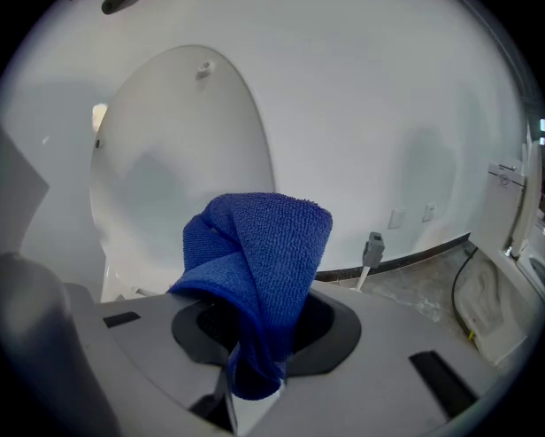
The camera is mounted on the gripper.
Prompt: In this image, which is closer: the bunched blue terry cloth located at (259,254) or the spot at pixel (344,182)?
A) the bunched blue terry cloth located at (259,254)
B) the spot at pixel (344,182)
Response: A

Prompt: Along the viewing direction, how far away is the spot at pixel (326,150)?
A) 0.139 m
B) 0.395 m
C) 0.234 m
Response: B

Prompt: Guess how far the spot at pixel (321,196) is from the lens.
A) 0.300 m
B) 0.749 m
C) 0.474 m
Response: C

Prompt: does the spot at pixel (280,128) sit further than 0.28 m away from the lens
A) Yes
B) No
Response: A

